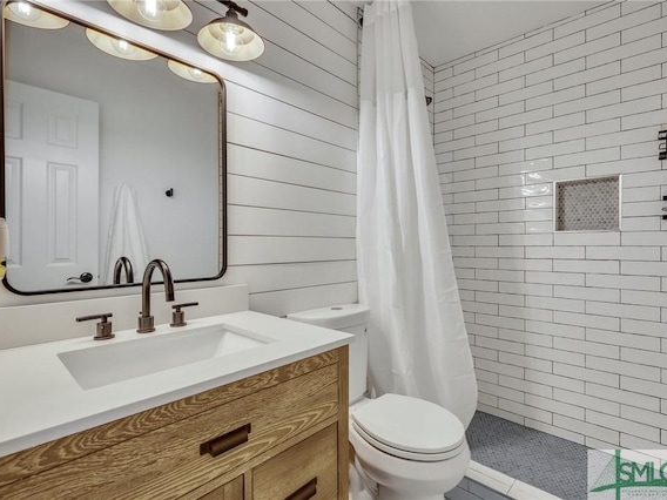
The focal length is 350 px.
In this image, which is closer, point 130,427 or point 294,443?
point 130,427

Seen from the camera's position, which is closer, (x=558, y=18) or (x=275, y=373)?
(x=275, y=373)

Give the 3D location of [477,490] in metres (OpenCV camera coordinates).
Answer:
(0.70, 1.18, 1.71)

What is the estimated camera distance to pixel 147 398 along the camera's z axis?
658 mm

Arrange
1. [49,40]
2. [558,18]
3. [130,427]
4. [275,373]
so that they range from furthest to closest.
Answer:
[558,18]
[49,40]
[275,373]
[130,427]

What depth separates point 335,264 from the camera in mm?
1961

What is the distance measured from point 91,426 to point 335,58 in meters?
2.00

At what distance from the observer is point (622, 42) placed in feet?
6.41

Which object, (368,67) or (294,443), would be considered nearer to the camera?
(294,443)

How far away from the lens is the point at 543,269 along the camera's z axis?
7.32ft

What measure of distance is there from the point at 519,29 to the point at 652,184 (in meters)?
1.25

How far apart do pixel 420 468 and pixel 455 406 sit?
2.50ft

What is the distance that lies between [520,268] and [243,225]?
1.83 meters

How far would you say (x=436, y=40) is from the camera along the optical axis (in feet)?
7.80

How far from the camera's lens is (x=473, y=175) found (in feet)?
8.29

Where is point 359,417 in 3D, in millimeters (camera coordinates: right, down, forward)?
(105, 670, 1398)

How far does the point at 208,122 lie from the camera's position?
4.62 ft

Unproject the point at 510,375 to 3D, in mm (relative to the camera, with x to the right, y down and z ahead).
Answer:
(1195, 847, 2368)

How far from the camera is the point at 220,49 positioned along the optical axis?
4.52 feet

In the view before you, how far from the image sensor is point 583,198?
2135 mm

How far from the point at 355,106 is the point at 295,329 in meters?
1.49

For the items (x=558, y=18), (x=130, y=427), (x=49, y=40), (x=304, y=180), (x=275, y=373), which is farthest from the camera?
(x=558, y=18)

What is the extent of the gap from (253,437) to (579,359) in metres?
2.10
